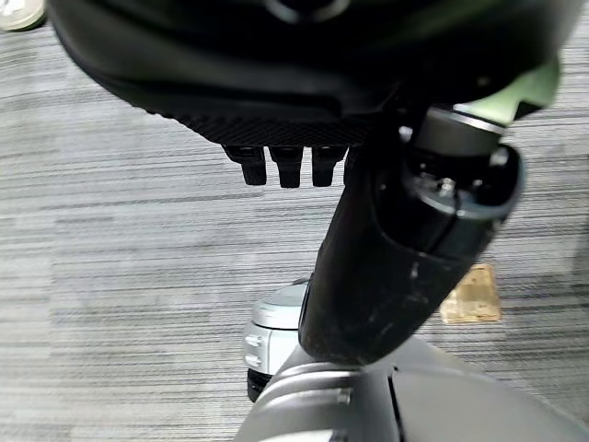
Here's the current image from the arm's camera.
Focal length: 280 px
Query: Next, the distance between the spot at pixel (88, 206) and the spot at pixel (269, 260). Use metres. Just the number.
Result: 0.442
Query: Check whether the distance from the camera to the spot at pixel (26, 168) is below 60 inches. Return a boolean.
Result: True
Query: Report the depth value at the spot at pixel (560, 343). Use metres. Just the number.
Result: 0.546
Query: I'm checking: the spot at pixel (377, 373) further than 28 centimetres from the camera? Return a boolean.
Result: False
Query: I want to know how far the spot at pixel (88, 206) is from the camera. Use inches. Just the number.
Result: 25.4
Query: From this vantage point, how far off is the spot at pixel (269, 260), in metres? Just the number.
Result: 0.601
